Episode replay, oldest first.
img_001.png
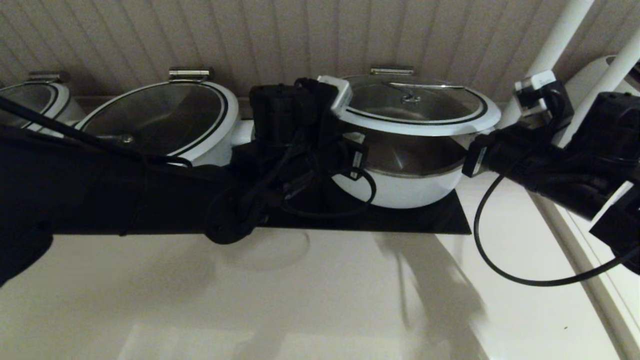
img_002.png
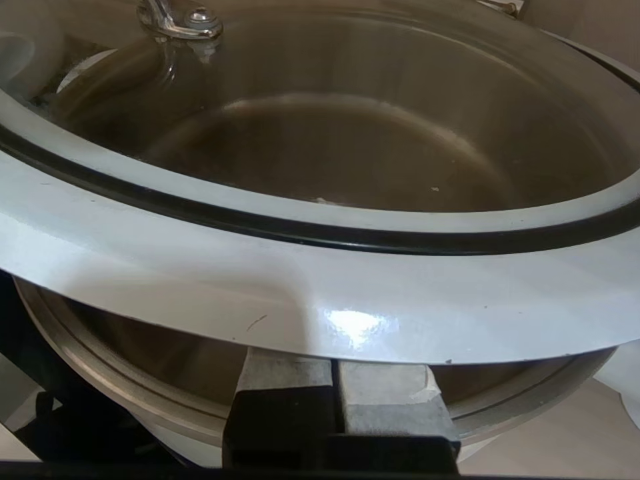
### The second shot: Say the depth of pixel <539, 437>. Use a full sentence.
The distance from the camera to pixel <539, 437> comes out to 25.9cm.

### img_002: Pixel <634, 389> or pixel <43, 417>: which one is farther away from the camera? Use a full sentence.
Between pixel <634, 389> and pixel <43, 417>, the more distant from the lens is pixel <43, 417>.

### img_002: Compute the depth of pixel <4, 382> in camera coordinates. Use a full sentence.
In camera coordinates, pixel <4, 382> has a depth of 25.9cm.

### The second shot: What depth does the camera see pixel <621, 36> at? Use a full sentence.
The picture puts pixel <621, 36> at a depth of 34.1cm.

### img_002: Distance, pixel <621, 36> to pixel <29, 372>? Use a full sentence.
The Euclidean distance from pixel <621, 36> to pixel <29, 372> measures 48.8cm.

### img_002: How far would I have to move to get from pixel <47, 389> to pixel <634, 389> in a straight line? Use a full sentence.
From pixel <47, 389> to pixel <634, 389> it is 31.6cm.

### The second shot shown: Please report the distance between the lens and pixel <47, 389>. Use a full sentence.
Along the camera's viewing axis, pixel <47, 389> is 25.9cm out.

